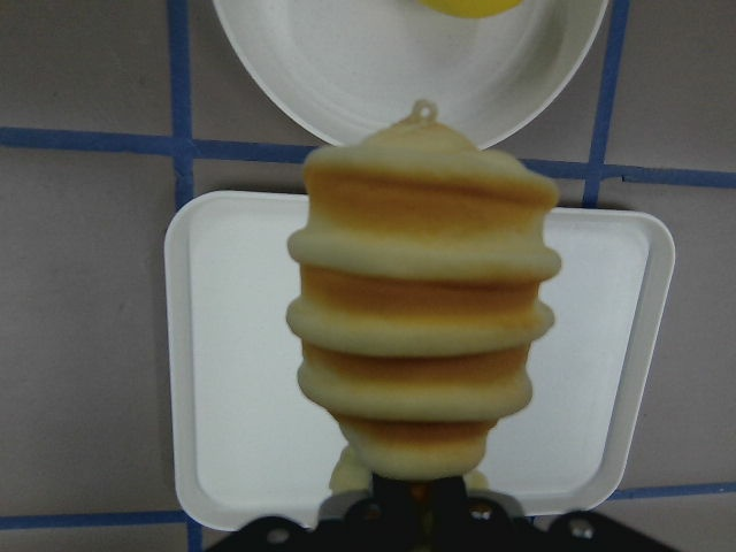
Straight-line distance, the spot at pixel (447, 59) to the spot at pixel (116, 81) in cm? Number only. 17.3
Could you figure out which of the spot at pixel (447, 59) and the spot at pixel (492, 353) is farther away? spot at pixel (447, 59)
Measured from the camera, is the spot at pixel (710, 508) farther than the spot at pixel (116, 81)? Yes
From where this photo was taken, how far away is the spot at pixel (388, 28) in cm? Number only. 28.1
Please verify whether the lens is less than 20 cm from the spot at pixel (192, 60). No
